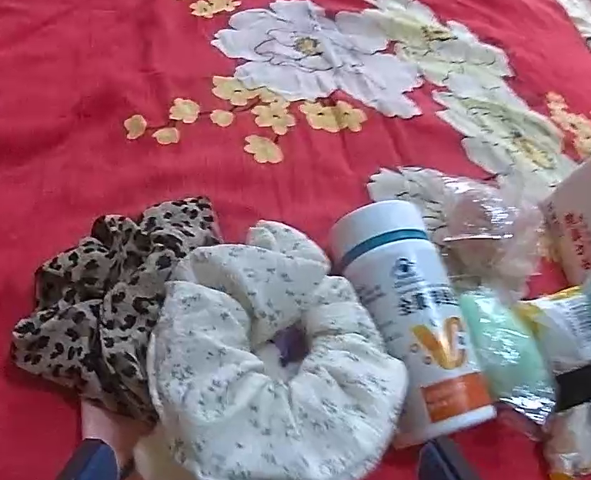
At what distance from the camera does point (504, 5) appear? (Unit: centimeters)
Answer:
53.1
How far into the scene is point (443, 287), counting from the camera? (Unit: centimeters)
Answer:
20.3
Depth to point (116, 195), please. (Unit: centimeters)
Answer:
23.3
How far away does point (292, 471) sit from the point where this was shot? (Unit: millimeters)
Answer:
120
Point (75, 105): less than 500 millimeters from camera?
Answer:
yes
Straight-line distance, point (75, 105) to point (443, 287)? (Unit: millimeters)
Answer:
233
